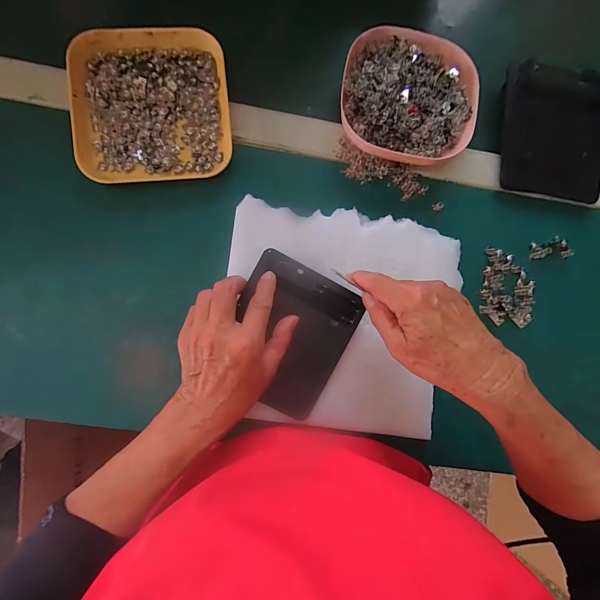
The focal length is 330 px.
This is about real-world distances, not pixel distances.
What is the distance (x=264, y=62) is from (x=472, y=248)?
303mm

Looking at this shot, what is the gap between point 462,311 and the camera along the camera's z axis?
0.811ft

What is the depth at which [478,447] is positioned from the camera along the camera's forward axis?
12.83 inches

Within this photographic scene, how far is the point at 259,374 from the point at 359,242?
169 mm

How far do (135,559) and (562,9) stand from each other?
2.214 feet

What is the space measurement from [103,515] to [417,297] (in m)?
0.29

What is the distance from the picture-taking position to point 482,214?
0.36m

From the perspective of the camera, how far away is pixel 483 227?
0.36 meters

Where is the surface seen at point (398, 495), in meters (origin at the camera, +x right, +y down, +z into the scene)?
(0.073, 0.145, 0.233)

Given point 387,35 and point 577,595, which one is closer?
point 577,595

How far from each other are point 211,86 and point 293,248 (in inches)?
7.14

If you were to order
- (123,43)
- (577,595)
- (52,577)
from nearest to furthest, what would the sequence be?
(52,577)
(577,595)
(123,43)

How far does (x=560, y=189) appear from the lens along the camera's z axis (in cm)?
37.1

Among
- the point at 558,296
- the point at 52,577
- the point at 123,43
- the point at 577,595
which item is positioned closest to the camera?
the point at 52,577

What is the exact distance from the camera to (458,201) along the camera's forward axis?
361 mm

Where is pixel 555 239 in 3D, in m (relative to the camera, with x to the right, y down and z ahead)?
(0.277, -0.064, 0.368)

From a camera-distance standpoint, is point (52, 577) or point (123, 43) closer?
point (52, 577)

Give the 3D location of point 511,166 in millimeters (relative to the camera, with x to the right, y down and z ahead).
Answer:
(221, -137, 360)

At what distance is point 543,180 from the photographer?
0.37 metres

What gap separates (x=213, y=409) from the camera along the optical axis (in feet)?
0.84

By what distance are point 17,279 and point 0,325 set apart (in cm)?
4.6

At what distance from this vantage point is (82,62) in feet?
1.07

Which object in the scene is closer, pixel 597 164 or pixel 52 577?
pixel 52 577
